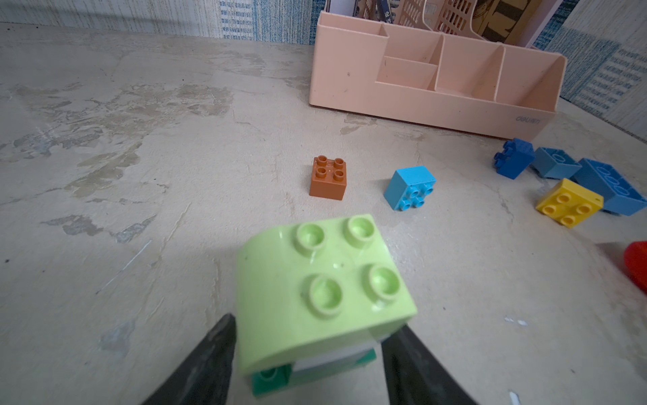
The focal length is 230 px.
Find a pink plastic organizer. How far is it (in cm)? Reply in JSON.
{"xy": [420, 104], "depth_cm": 28.6}
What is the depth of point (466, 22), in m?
0.37
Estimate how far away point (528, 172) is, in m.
0.27
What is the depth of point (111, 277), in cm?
13.9
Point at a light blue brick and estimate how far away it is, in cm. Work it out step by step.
Pixel: (409, 187)
Opposite edges: (394, 210), (424, 166)
Span in the image = sqrt((424 - 394)^2 + (210 - 166)^2) = 53 px
Actual span: about 4.5 cm
Distance from the camera = focal length * actual span / span in the image = 230 * 4.5 / 53 = 19.5 cm
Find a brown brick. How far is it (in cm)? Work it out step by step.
Pixel: (328, 178)
Opposite edges: (326, 198), (332, 159)
Span in the image = sqrt((332 - 326)^2 + (198 - 159)^2) = 39 px
Actual span: about 3.5 cm
Distance from the camera = focal length * actual span / span in the image = 230 * 3.5 / 39 = 20.6 cm
